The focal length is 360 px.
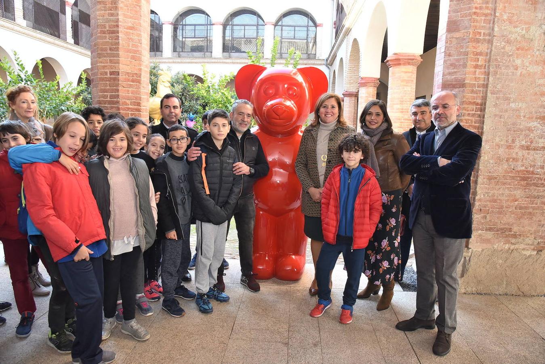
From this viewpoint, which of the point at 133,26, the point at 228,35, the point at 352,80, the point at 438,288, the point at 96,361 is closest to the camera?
the point at 96,361

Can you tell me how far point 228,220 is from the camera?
3.26 m

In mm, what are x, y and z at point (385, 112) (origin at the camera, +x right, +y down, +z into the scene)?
(935, -576, 2973)

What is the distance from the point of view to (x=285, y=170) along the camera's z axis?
3490 millimetres

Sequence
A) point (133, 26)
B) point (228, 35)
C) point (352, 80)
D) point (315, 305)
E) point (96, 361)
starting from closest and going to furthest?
1. point (96, 361)
2. point (315, 305)
3. point (133, 26)
4. point (352, 80)
5. point (228, 35)

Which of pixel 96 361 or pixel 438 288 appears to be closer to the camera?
pixel 96 361

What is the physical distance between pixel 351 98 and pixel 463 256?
455 inches

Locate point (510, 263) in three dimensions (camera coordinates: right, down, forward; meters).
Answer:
(2.45, 0.84, 3.71)

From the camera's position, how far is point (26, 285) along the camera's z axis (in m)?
2.66

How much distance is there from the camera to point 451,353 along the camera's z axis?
8.52ft

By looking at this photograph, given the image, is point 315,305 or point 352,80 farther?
point 352,80

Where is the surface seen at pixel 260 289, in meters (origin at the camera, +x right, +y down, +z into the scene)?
(-0.12, 1.05, 3.50)

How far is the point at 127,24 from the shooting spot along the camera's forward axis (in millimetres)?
4398

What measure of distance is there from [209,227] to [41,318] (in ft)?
4.96

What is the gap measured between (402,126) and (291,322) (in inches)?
244

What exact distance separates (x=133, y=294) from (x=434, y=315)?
2.38 metres

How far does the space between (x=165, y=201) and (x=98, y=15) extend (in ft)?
9.64

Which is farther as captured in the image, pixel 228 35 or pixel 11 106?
pixel 228 35

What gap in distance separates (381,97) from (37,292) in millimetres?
19846

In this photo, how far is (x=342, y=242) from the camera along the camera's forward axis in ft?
9.30

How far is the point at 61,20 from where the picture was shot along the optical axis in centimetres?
1808

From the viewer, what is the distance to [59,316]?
241cm

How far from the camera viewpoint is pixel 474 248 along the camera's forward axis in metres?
3.71
